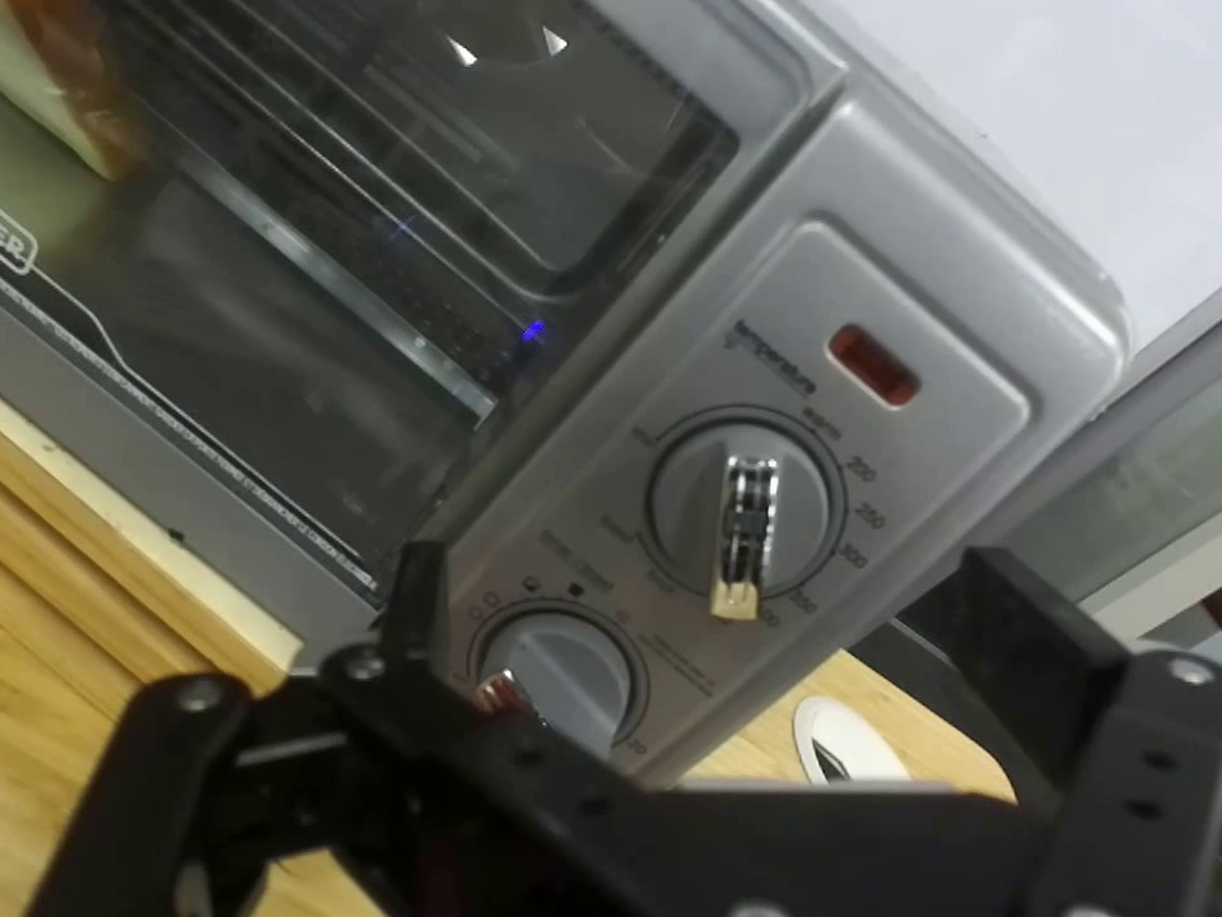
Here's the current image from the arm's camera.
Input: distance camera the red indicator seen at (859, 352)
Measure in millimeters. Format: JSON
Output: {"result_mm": 185}
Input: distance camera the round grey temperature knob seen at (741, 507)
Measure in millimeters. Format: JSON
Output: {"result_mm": 187}
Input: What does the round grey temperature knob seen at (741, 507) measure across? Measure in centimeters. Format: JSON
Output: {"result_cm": 3.8}
